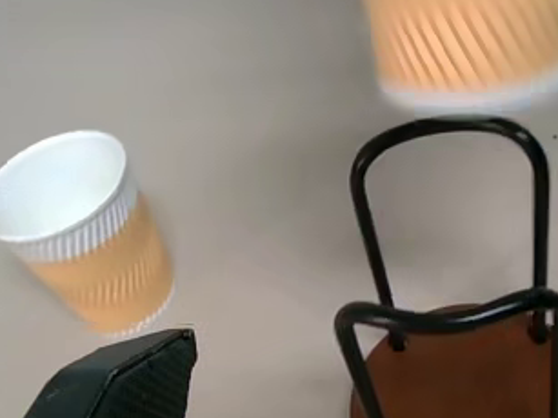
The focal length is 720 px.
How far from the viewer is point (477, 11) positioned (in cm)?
18.0

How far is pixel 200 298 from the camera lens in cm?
38.3

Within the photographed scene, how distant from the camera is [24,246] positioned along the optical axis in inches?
12.89

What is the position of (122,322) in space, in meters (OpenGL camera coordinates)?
(-0.081, -0.060, -0.379)

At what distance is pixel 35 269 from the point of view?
343 millimetres

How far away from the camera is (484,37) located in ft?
0.599

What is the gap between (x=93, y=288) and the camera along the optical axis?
354 mm

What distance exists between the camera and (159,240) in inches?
15.11

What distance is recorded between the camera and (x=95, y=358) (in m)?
0.085

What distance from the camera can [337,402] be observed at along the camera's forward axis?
0.316 meters
